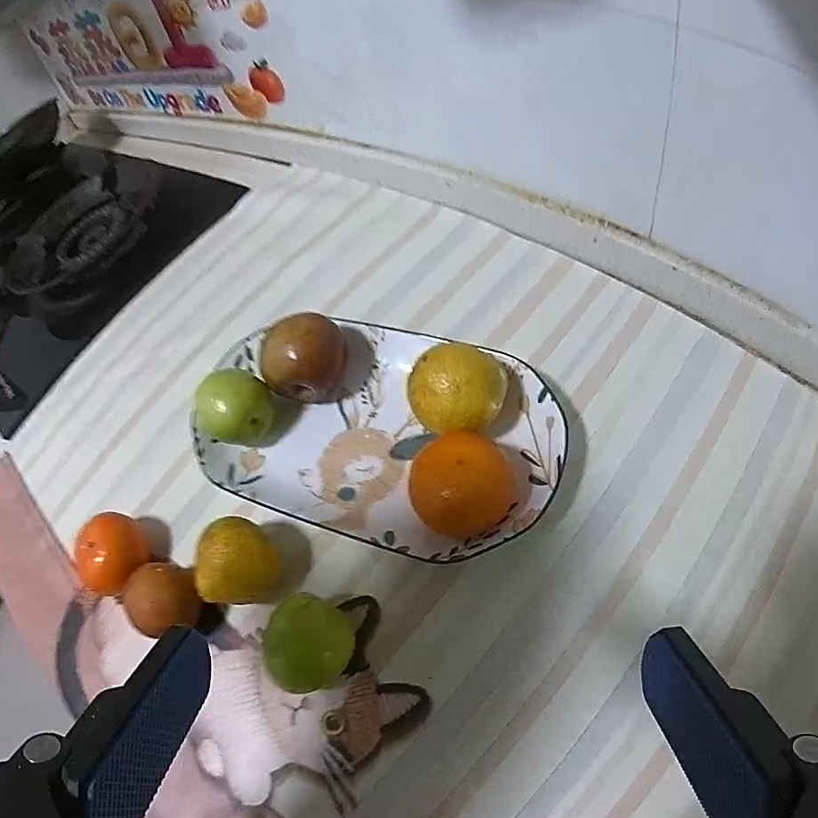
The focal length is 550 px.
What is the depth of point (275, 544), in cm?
37.8
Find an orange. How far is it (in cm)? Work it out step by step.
Pixel: (459, 480)
Opposite edges: (420, 518), (503, 452)
Size in pixels = √((503 - 420)² + (518 - 452)²) = 106 px
Real size ≈ 6.2 cm
Depth = focal length · real size / size in pixels = 550 · 6.2 / 106 = 32.2 cm
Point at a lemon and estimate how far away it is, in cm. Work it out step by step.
Pixel: (454, 383)
Opposite edges: (408, 387), (507, 387)
Size in pixels = 507 - 408 = 99 px
Real size ≈ 6.2 cm
Depth = focal length · real size / size in pixels = 550 · 6.2 / 99 = 34.4 cm
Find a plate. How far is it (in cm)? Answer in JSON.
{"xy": [335, 464], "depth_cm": 38.8}
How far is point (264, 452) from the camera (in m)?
0.402
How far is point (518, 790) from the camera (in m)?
0.287
